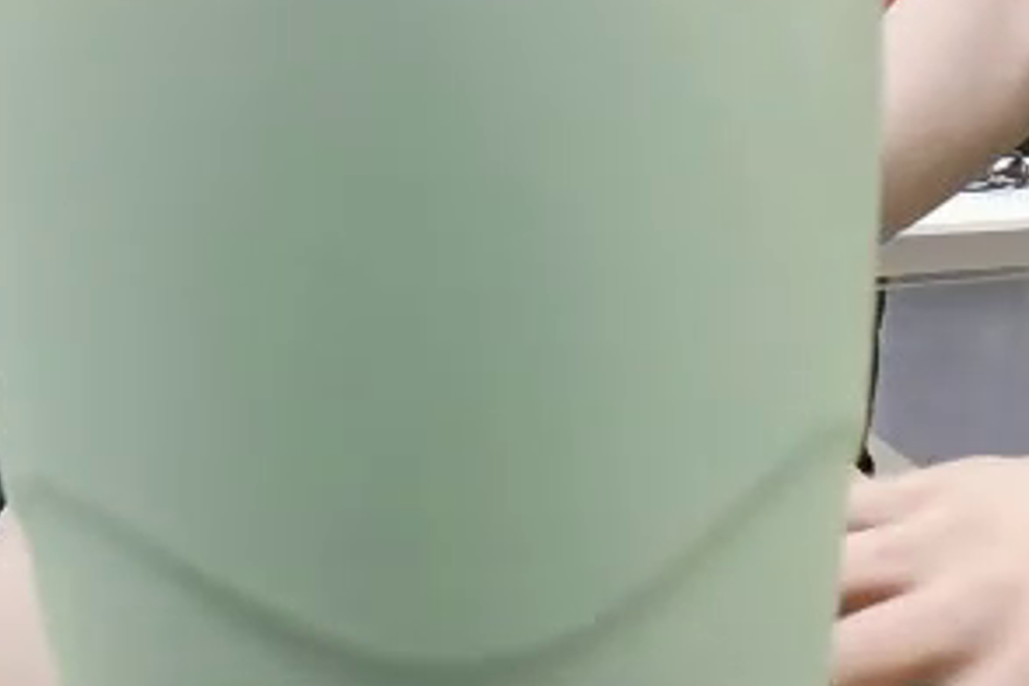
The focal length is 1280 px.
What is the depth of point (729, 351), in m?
0.072
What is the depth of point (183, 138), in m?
0.067
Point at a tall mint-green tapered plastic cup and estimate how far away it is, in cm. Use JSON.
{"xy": [414, 162], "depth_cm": 6.5}
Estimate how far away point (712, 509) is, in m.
0.075
